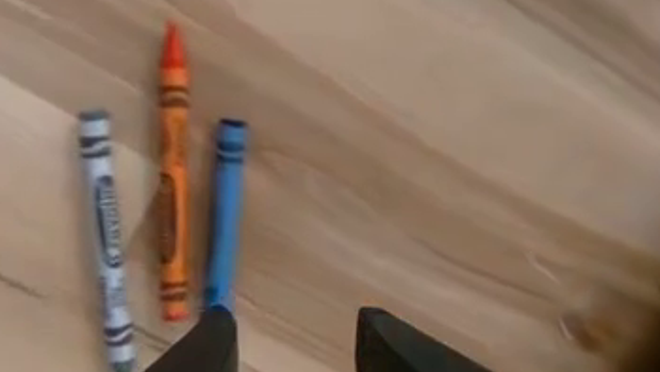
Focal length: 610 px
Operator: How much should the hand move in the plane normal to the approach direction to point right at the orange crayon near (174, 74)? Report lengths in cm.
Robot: 3.3 to the left / 3.4 up
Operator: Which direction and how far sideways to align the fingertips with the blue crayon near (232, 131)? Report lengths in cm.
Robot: 1.6 to the left
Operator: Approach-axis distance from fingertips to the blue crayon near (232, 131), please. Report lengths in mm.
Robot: 94
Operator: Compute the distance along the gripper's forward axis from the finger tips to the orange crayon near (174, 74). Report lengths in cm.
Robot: 9.4
